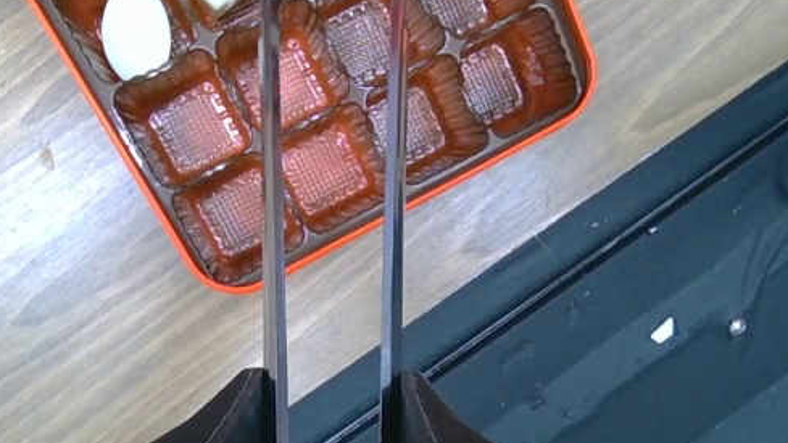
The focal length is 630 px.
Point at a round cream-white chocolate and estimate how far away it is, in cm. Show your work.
Location: (134, 24)
Endpoints: (102, 31), (170, 31)
Span in the image = 170 - 102 = 68 px
Real span ≈ 2.7 cm
Distance from the camera = focal length * real span / span in the image = 630 * 2.7 / 68 = 25.0 cm
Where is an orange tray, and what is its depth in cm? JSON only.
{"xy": [500, 50], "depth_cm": 29.3}
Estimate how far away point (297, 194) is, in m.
0.29
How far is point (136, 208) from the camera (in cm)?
29.3
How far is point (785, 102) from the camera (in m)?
0.34
